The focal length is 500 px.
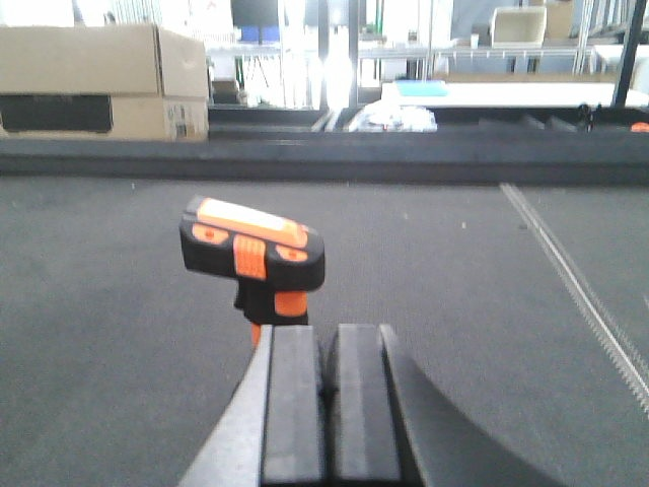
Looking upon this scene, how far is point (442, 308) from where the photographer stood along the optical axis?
0.572m

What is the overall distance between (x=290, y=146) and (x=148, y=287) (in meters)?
0.463

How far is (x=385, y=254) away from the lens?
2.326ft

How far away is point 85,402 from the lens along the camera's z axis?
0.445 meters

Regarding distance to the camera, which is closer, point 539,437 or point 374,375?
point 374,375

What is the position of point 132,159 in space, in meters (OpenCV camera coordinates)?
(-0.407, -0.142, 1.056)

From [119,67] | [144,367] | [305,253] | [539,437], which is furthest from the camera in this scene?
[119,67]

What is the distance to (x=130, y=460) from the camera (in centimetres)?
38.6

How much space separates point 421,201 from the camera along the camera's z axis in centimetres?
89.4

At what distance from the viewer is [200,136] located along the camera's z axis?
49.18 inches

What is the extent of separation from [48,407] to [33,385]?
0.134 ft

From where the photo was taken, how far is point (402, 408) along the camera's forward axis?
85mm

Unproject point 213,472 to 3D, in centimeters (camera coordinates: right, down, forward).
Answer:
(-1.6, 3.5, 7.2)

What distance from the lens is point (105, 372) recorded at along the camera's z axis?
481mm

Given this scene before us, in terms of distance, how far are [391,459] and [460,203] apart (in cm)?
83.9

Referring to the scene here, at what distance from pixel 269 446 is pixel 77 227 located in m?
0.840

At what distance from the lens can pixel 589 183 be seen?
951 mm

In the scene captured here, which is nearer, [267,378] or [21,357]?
[267,378]

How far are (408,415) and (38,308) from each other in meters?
0.625

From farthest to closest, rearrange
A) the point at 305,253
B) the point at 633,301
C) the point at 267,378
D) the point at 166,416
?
the point at 633,301 → the point at 166,416 → the point at 305,253 → the point at 267,378

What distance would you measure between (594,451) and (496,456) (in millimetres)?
382

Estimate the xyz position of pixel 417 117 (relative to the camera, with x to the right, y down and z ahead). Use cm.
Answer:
(30.8, -37.9, 173.1)

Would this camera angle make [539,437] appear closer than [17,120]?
Yes
